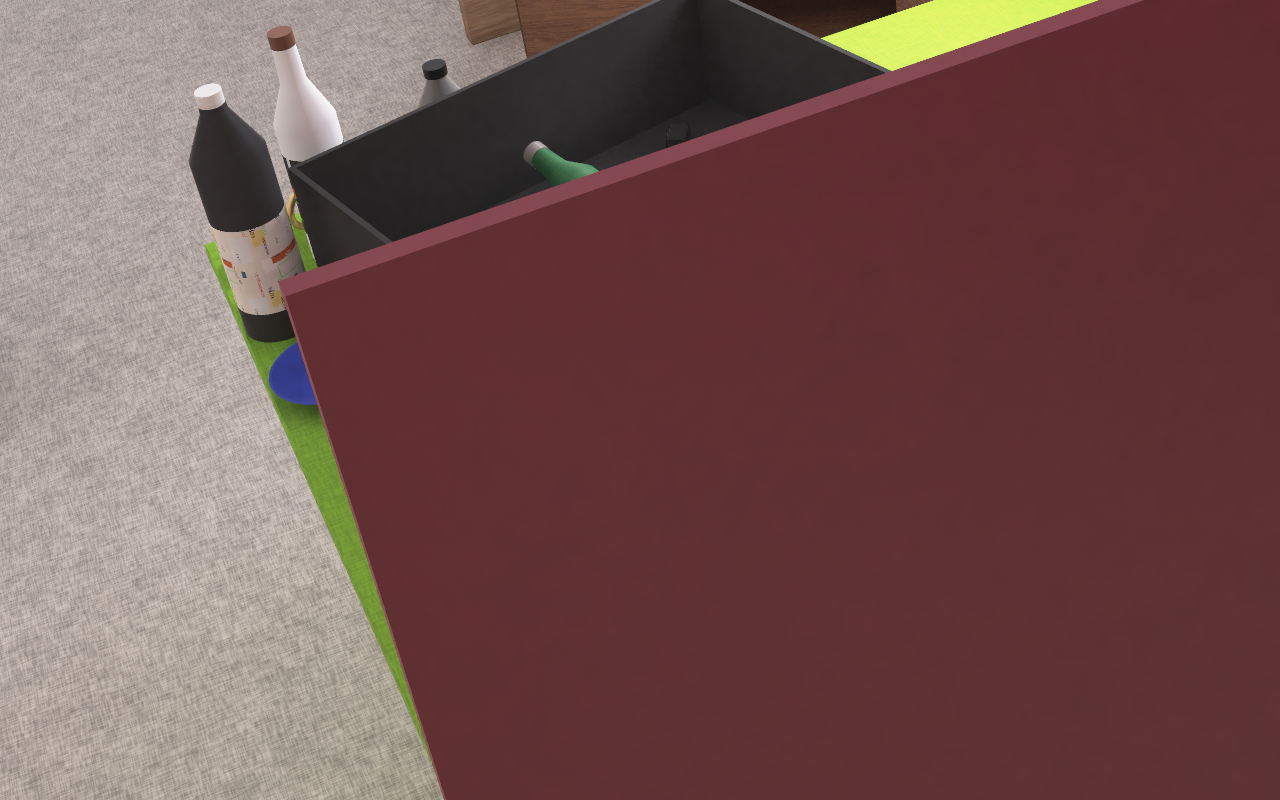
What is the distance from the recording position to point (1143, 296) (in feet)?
4.851

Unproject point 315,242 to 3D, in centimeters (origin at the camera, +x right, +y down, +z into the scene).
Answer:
(-38.5, -18.7, 221.5)

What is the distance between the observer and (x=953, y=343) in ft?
4.677

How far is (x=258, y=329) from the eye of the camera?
218.4cm

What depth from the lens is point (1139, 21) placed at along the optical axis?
132.9 cm

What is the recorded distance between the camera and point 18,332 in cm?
372.3

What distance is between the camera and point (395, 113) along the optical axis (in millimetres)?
4221

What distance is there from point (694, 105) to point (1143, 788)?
3.584ft

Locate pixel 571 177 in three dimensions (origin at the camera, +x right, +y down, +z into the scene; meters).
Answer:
(-0.081, -0.264, 2.211)

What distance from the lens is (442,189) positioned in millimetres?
2304

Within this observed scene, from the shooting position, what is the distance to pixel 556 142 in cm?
237.6

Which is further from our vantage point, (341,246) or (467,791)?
(341,246)

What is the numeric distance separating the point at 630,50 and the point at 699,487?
1.106 meters

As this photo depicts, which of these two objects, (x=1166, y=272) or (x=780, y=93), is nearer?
(x=1166, y=272)

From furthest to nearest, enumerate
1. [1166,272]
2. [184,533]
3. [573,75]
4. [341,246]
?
[184,533]
[573,75]
[341,246]
[1166,272]

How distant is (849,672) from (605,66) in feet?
3.437

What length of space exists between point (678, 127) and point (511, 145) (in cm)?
22.6
